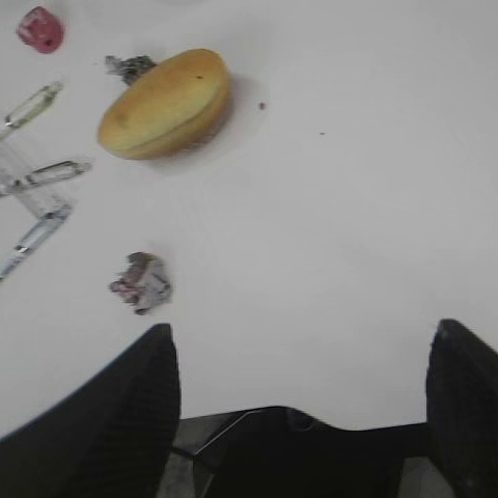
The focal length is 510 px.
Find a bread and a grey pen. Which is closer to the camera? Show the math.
Bread: at (176, 104), depth ≈ 37.8 cm
Grey pen: at (50, 222), depth ≈ 45.2 cm
Compare the depths: 37.8 < 45.2
Closer to the camera: bread
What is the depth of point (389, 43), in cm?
40.2
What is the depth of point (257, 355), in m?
0.39
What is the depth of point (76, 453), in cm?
6.9
